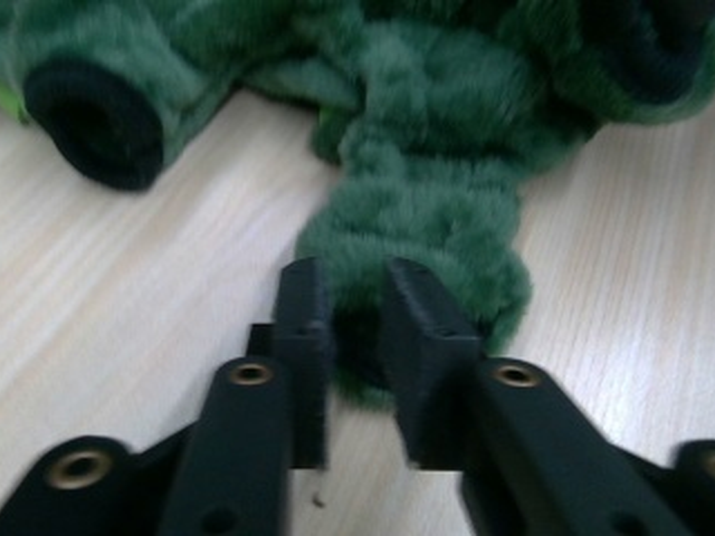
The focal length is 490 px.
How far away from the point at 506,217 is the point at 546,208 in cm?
5.1

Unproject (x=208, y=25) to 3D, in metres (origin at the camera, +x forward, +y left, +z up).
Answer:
(0.144, 0.046, 0.075)

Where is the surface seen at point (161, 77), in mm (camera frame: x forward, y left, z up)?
(137, 58, 56)

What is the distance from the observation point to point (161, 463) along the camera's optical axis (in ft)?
0.203

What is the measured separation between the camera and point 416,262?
10.4 cm

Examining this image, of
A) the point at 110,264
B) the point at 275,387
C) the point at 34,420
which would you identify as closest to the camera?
the point at 275,387

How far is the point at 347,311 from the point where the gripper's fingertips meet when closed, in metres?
0.004

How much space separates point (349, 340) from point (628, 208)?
0.115m

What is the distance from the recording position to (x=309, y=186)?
0.543ft

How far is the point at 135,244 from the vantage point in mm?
149

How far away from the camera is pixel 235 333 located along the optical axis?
13.6 centimetres

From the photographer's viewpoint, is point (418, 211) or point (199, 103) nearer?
point (418, 211)

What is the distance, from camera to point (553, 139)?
15.5 cm

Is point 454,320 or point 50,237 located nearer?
point 454,320

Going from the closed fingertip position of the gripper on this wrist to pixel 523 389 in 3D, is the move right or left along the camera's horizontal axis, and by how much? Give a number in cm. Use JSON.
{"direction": "right", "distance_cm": 2.4}

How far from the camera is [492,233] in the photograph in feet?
0.374

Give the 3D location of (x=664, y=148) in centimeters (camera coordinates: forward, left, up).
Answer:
(18.6, -11.0, 4.3)

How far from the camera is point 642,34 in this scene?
11.8 centimetres

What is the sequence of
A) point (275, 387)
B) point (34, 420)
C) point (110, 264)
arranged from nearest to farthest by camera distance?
1. point (275, 387)
2. point (34, 420)
3. point (110, 264)

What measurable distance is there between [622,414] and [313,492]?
83mm

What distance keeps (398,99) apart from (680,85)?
0.070 metres

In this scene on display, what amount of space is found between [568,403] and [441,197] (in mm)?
66

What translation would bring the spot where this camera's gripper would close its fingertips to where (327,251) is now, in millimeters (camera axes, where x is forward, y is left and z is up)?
(3, 7, 10)

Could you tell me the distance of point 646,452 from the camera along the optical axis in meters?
0.130

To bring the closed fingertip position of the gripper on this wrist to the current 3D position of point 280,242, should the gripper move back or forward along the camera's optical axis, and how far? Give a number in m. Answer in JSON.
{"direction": "forward", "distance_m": 0.040}

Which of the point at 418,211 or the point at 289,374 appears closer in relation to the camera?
the point at 289,374

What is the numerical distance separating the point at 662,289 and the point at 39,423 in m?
0.182
